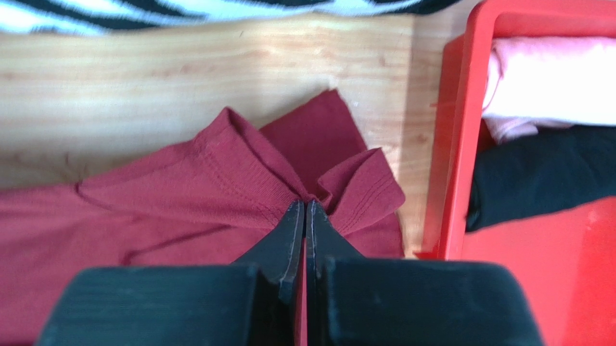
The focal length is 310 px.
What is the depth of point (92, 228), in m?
0.285
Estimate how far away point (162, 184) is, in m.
0.248
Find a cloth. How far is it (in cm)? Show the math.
Position in the image: (550, 72)
Edges: (549, 36), (549, 127)
Size in pixels = 127 - 36 = 91 px
Real size ~ 7.6 cm
Depth = focal length * real size / size in pixels = 310 * 7.6 / 91 = 25.9 cm
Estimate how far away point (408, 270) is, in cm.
3.3
